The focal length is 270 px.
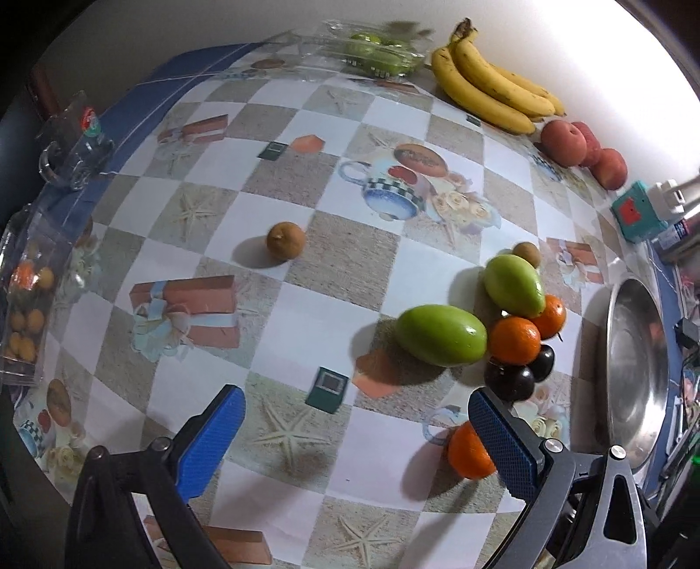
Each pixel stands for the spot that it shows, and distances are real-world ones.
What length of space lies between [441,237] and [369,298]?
7.8 cm

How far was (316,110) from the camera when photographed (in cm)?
22.6

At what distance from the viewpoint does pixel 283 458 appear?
0.469 feet

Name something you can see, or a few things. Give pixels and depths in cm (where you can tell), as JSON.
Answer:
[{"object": "glass mug", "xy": [72, 153]}, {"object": "small brown fruit", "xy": [285, 243], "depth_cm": 16.1}]

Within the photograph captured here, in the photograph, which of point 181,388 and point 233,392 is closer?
point 233,392

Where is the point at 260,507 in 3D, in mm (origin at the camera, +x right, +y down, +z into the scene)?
(-61, 128, 131)

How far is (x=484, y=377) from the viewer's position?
17.2cm

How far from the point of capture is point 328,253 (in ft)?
0.603

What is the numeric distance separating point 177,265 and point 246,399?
0.112 meters

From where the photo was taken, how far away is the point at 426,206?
20.4 centimetres

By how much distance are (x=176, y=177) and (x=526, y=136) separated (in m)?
0.443

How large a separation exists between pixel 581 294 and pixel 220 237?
0.338 metres

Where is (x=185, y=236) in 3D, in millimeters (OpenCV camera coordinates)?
(-132, -56, 175)

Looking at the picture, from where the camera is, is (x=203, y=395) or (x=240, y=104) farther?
(x=240, y=104)

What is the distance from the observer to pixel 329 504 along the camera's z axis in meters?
0.137

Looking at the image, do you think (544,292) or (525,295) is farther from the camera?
(544,292)

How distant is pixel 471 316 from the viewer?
151 millimetres

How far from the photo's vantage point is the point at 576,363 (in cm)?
18.4
